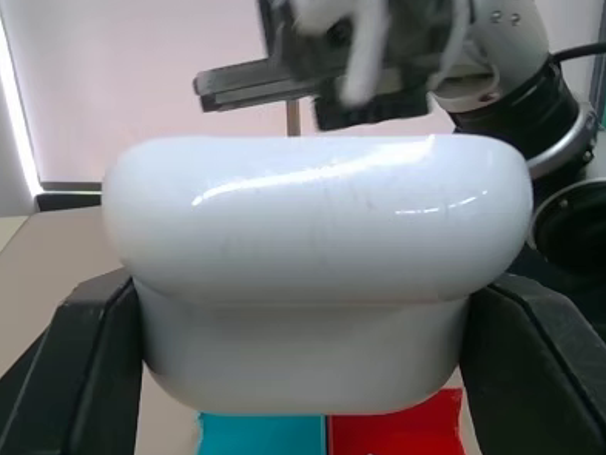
The estimated depth of the white case near (x=310, y=258) from the camera is 7.5 centimetres.
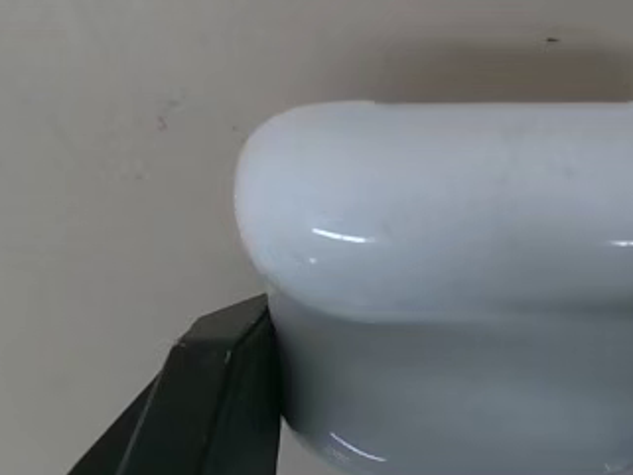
The estimated depth of the white case near (x=505, y=196) from the camera is 7.2 centimetres.
